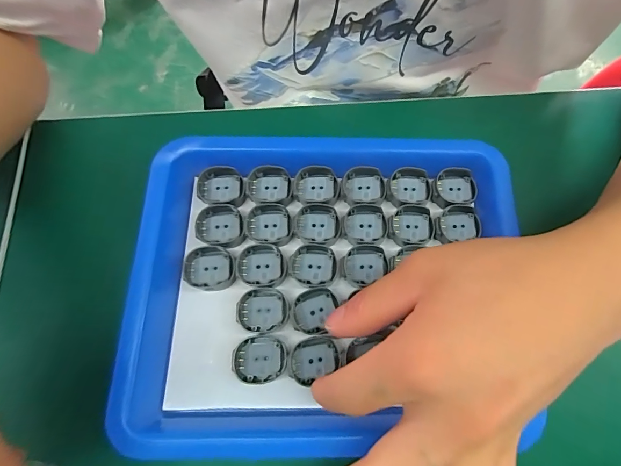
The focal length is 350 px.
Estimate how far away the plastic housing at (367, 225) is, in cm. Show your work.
Edges: (343, 225), (386, 225)
True size ≈ 2.7 cm
Size in pixels = 386 - 343 = 43 px
Distance = focal length * true size / size in pixels = 350 * 2.7 / 43 = 22.0 cm
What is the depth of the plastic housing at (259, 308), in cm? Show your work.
Edges: (236, 310), (288, 310)
True size ≈ 3.0 cm
Size in pixels = 288 - 236 = 52 px
Distance = focal length * true size / size in pixels = 350 * 3.0 / 52 = 20.2 cm
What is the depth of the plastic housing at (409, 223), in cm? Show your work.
Edges: (390, 225), (433, 225)
True size ≈ 2.7 cm
Size in pixels = 433 - 390 = 43 px
Distance = focal length * true size / size in pixels = 350 * 2.7 / 43 = 22.0 cm
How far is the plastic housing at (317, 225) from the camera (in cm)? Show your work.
Edges: (294, 228), (339, 228)
True size ≈ 2.9 cm
Size in pixels = 339 - 294 = 45 px
Distance = focal length * true size / size in pixels = 350 * 2.9 / 45 = 22.6 cm
